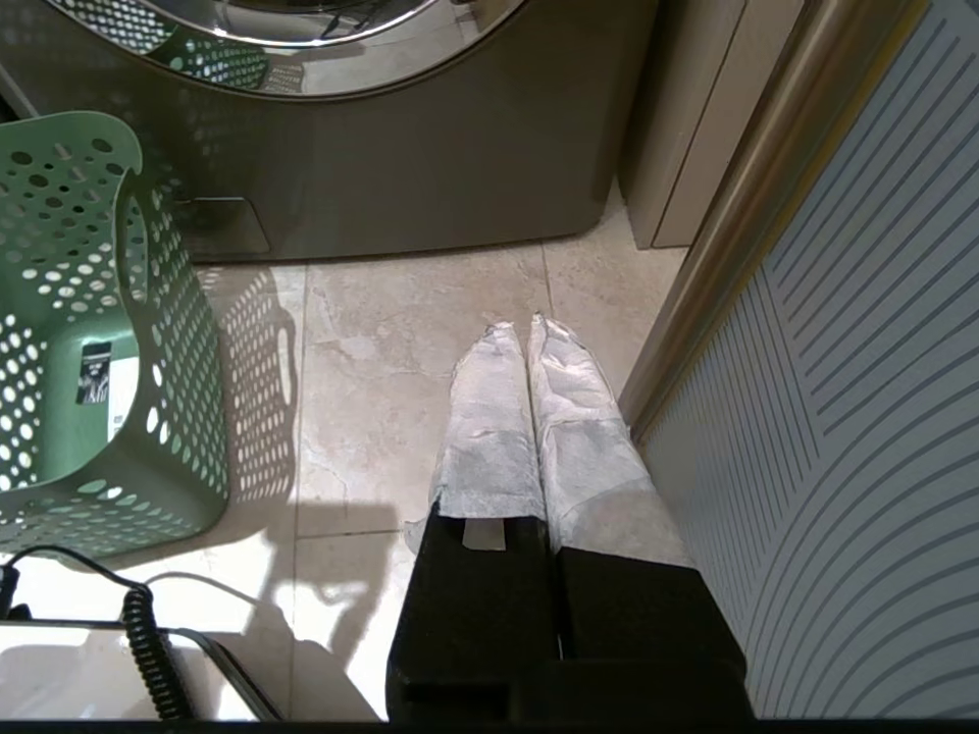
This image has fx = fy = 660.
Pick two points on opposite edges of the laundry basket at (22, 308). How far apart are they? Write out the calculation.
Physical size ≈ 40.4 cm
Opposite edges: (22, 120), (22, 546)
Size in pixels = 546 - 120 = 426 px
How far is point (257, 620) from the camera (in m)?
0.709
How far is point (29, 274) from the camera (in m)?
0.770
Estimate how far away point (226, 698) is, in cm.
47.4
